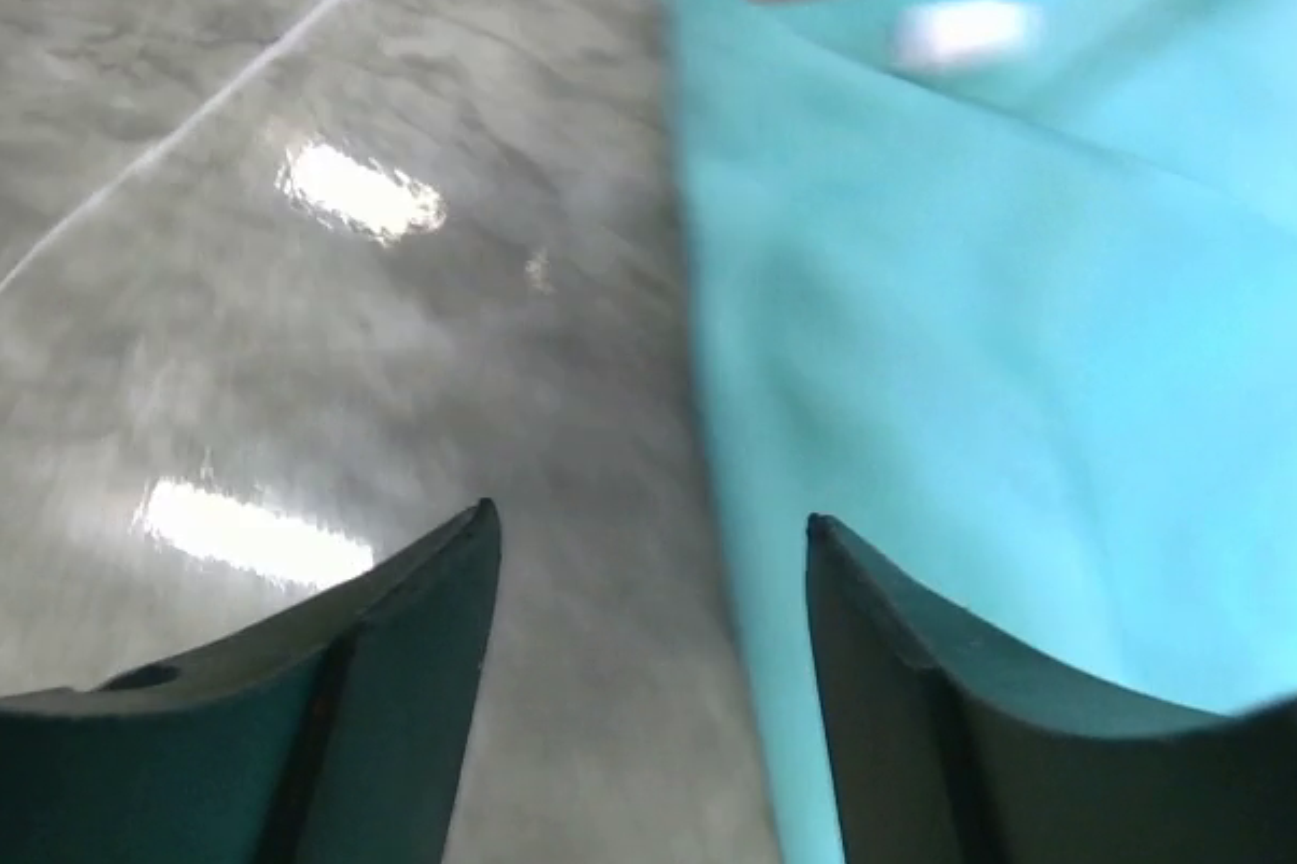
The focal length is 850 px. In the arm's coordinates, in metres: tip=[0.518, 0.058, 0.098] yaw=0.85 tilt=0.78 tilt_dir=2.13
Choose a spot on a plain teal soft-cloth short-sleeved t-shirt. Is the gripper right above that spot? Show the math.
Plain teal soft-cloth short-sleeved t-shirt: at (1035, 317)
Going straight down, the gripper lands at: (586, 459)
Offset right in the image ≈ 0.129 m
Offset up in the image ≈ 0.038 m
Image right, in the arm's axes = (cos(yaw), sin(yaw)) = (cos(0.85), sin(0.85)) = (0.660, 0.751)
Image up, in the arm's axes = (-sin(yaw), cos(yaw)) = (-0.751, 0.660)
Move = offset right × image right + offset up × image up = 0.129 × (0.660, 0.751) + 0.038 × (-0.751, 0.660) = (0.057, 0.122) m
Target = tip + move = (0.518, 0.058) + (0.057, 0.122) = (0.575, 0.180) m
Distance to move = √(0.057² + 0.122²) = 0.135 m
Lined up (within 0.02 m)? 0.135 ≥ 0.02, so no
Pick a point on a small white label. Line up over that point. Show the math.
Small white label: at (981, 31)
Going straight down, the gripper lands at: (586, 459)
Offset right in the image ≈ 0.104 m
Offset up in the image ≈ 0.112 m
Image right, in the arm's axes = (cos(yaw), sin(yaw)) = (cos(0.85), sin(0.85)) = (0.660, 0.751)
Image up, in the arm's axes = (-sin(yaw), cos(yaw)) = (-0.751, 0.660)
Move = offset right × image right + offset up × image up = 0.104 × (0.660, 0.751) + 0.112 × (-0.751, 0.660) = (-0.015, 0.152) m
Target = tip + move = (0.518, 0.058) + (-0.015, 0.152) = (0.503, 0.210) m
Distance to move = √((-0.015)² + 0.152²) = 0.153 m
Lined up before moving (within 0.02 m)? 0.153 ≥ 0.02, so no
